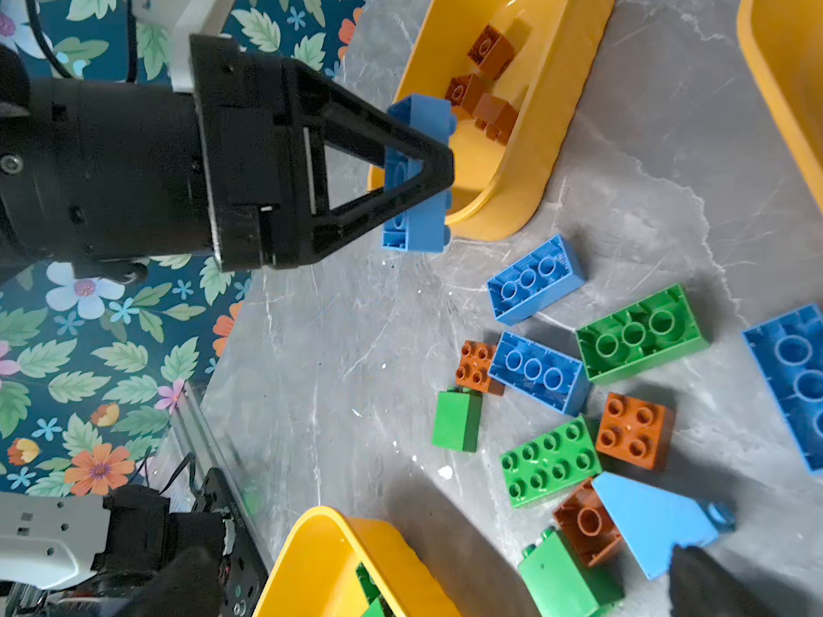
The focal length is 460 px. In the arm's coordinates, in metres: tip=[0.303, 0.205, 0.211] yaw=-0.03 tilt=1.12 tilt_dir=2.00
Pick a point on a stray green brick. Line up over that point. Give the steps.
Stray green brick: pixel (460, 403)
Spot straight below the gripper: (702, 559)
Gap right in the picture ≈ -0.133 m
Gap up in the picture ≈ 0.096 m
Picture right, in the arm's axes = (cos(yaw), sin(yaw)) = (cos(-0.03), sin(-0.03)) = (1.000, -0.030)
Picture up, in the arm's axes = (-sin(yaw), cos(yaw)) = (0.030, 1.000)
Move = gap right * picture right + gap up * picture up = -0.133 * (1.000, -0.030) + 0.096 * (0.030, 1.000) = (-0.130, 0.100) m
Goal = tip + move = (0.303, 0.205) + (-0.130, 0.100) = (0.173, 0.305) m
Length of the move = sqrt((-0.130)^2 + 0.100^2) = 0.164 m
Lined up already (within 0.02 m)? 0.164 >= 0.02, so no
